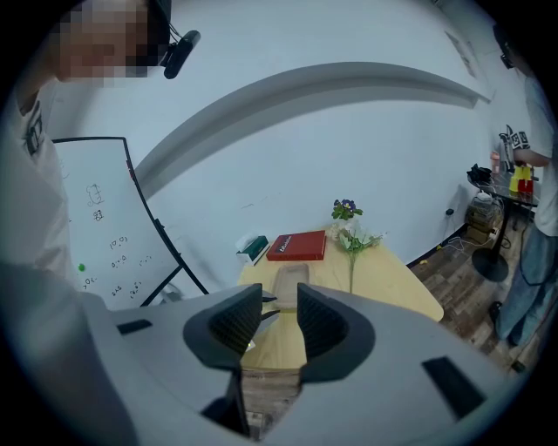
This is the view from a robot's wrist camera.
**Question:** From this vantage point, how far off is the container @ (290, 280)? Roughly is fine.
**Answer:** 404 mm

**Question:** Compute the depth of pixel (347, 156) in camera coordinates. Roughly is fine.
**Answer:** 592 mm

**Question:** Depth reading at pixel (297, 192)? Roughly is fine.
**Answer:** 666 mm

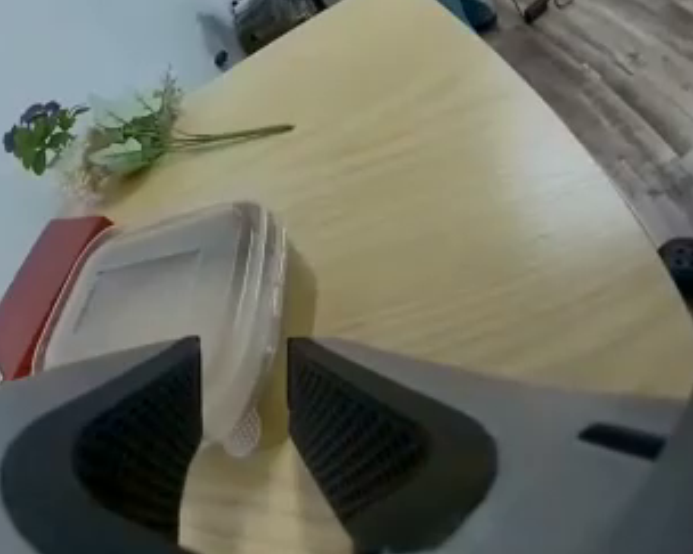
**Question:** From this vantage point, how far off is pixel (158, 201)? Roughly is fine.
**Answer:** 280 mm

**Question:** Compute the depth of pixel (318, 331) in camera coordinates. Roughly is fine.
**Answer:** 163 mm

**Question:** Depth reading at pixel (115, 12)? Roughly is fine.
**Answer:** 654 mm

